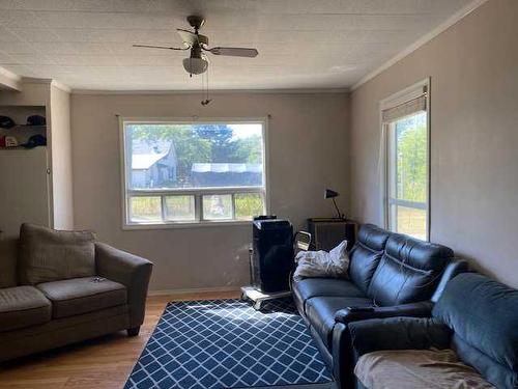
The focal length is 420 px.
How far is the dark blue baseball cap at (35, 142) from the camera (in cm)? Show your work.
Opposite edges: (21, 145), (46, 140)
Real size ≈ 26.7 cm
Size in pixels = √((46 - 21)² + (145 - 140)²) = 25 px
Depth = focal length × real size / size in pixels = 420 × 26.7 / 25 = 448.6 cm
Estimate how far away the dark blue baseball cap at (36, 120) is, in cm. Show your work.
Opposite edges: (26, 120), (46, 120)
Real size ≈ 20.0 cm
Size in pixels = 46 - 26 = 20 px
Depth = focal length × real size / size in pixels = 420 × 20.0 / 20 = 420.0 cm
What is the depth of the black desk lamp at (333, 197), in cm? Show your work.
Opposite edges: (331, 189), (338, 218)
Real size ≈ 33.4 cm
Size in pixels = √((338 - 331)² + (218 - 189)²) = 30 px
Depth = focal length × real size / size in pixels = 420 × 33.4 / 30 = 467.6 cm
